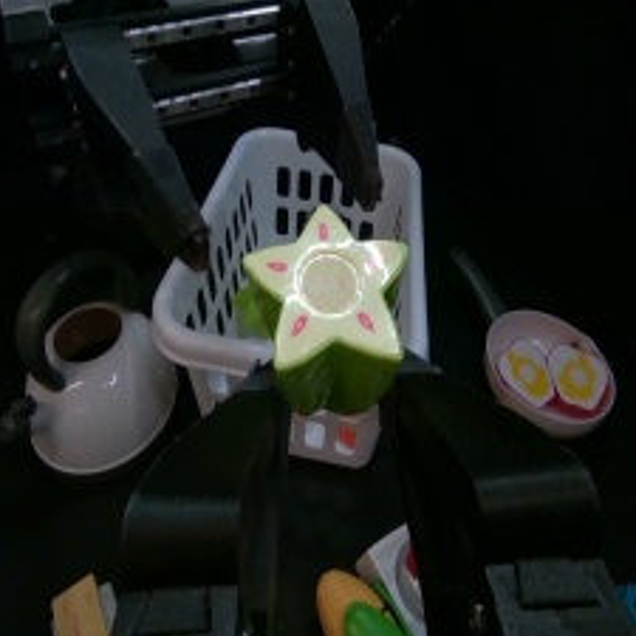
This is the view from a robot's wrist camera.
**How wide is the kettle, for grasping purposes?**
roughly 11.8 centimeters

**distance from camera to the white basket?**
roughly 52.0 centimeters

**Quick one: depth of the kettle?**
roughly 34.1 centimeters

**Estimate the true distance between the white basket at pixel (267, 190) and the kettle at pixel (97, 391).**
roughly 26.1 centimeters

